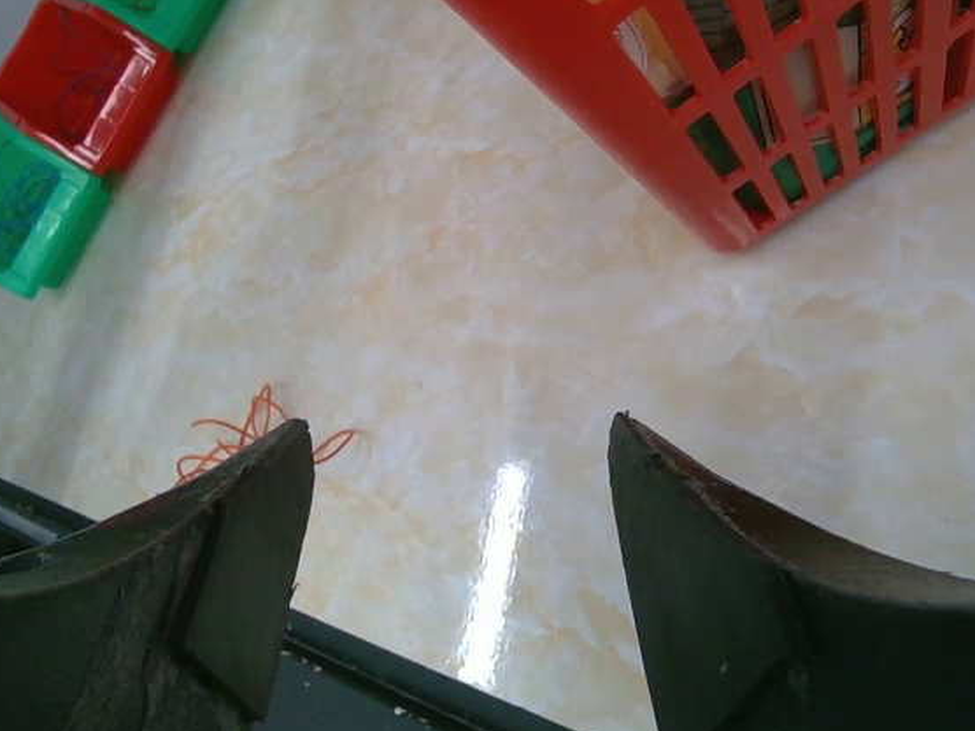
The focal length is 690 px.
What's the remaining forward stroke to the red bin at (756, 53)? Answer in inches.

Around 3.4 in to go.

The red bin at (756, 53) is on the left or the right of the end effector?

I'd say right.

